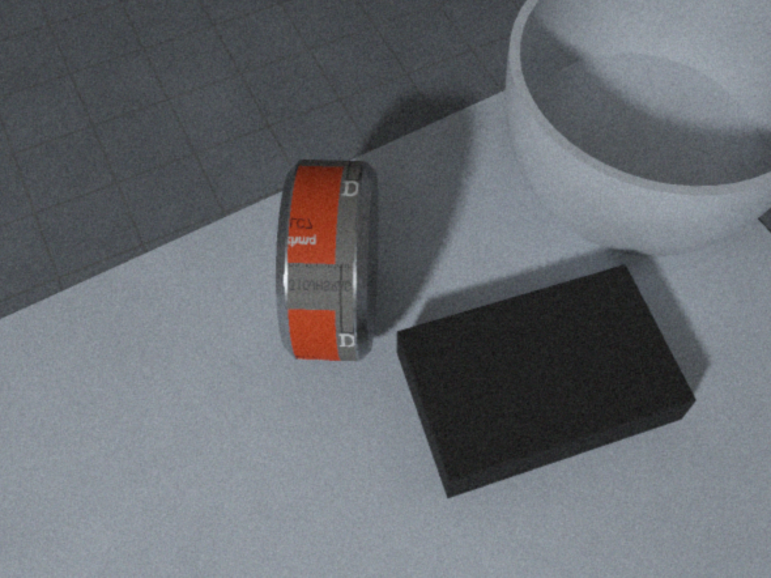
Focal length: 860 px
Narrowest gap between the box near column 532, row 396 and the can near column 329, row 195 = 1.1 cm
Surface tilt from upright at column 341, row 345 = 6 deg
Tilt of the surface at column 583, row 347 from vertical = 90 deg
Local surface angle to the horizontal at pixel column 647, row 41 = 74 deg
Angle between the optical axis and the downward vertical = 29 deg
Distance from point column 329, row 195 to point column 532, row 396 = 11.8 cm
